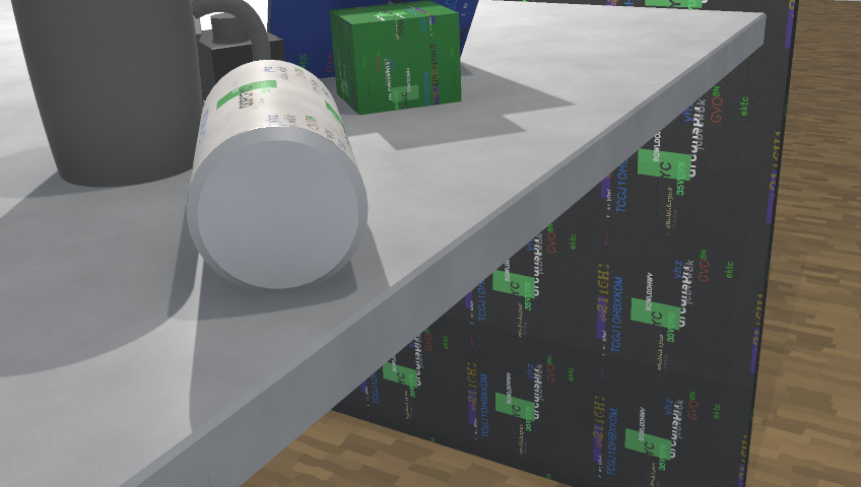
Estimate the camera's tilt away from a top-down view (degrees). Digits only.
66
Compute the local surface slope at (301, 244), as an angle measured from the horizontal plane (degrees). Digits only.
90
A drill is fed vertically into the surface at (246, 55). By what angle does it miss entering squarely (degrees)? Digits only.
90
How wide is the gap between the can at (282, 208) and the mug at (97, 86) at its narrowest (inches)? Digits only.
1.7
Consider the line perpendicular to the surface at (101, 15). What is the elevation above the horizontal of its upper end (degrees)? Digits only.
0
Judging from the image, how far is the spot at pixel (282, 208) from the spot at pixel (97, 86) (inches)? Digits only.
6.7
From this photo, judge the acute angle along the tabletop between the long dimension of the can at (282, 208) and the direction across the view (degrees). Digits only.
80
